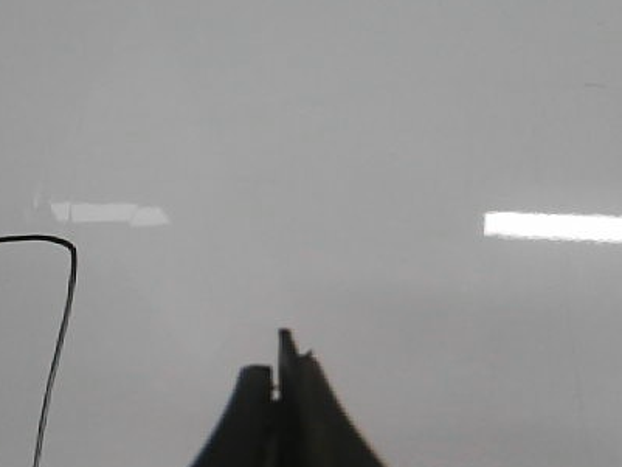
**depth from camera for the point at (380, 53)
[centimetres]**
39.0 centimetres.

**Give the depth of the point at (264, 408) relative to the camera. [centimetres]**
9.7 centimetres.

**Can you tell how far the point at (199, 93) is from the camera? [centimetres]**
41.7 centimetres.

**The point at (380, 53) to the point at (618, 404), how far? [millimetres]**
197 millimetres.

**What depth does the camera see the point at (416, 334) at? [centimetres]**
36.8 centimetres.

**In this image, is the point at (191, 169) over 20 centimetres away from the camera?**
Yes.

